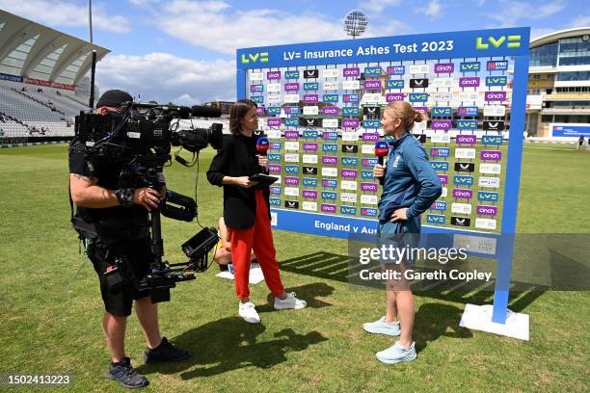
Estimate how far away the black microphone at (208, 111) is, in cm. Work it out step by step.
Edge pixels: (191, 111), (221, 112)
Physical span across the line of sight ≈ 22.8 cm
Apparent span = √((221 − 191)² + (112 − 111)²) = 30 px
Focal length ≈ 410 px
Depth = focal length × physical span ÷ apparent span = 410 × 22.8 ÷ 30 = 311.6 cm
